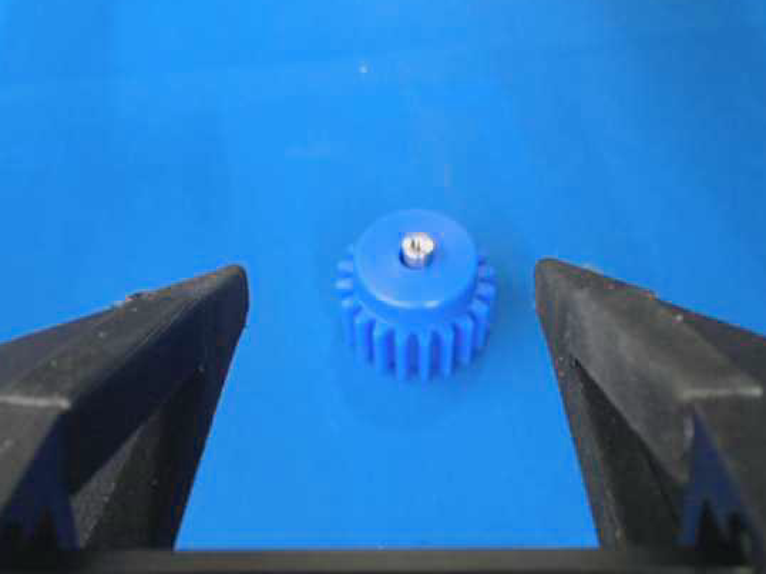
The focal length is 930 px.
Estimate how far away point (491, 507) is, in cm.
34.0
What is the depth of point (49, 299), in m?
0.401
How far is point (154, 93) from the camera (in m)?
0.483
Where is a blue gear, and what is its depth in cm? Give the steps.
Location: (416, 321)
Edge pixels: (415, 211), (415, 375)
Span in the image = 375 - 211 = 164 px
True span ~ 6.7 cm
Distance = focal length * true span / span in the image = 930 * 6.7 / 164 = 38.0 cm
